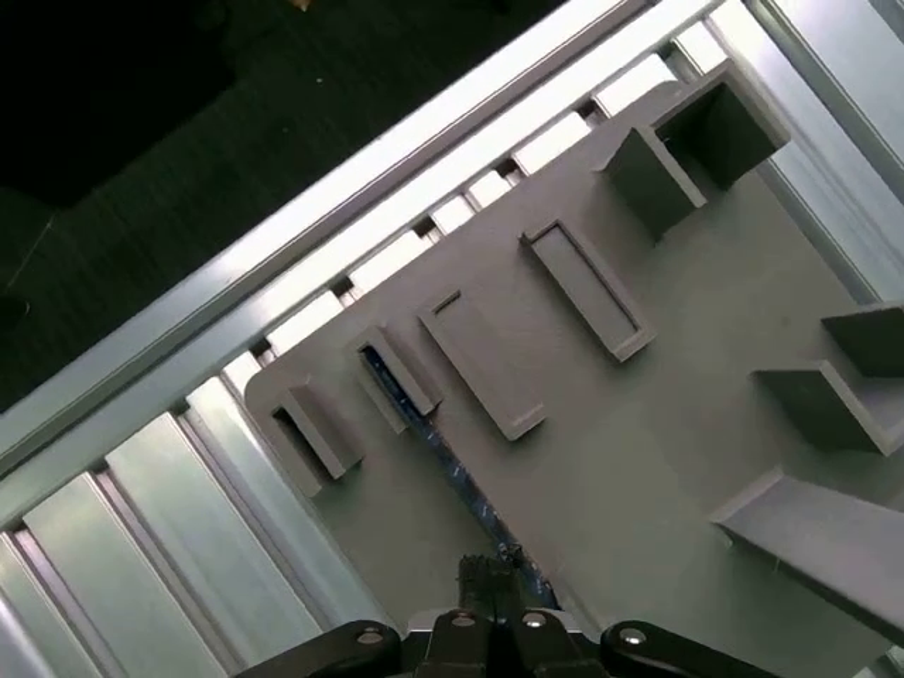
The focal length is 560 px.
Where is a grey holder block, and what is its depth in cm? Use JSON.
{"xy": [582, 274], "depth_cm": 19.9}
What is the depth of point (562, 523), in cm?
20.4
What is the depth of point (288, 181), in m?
1.032
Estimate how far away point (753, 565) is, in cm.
20.3
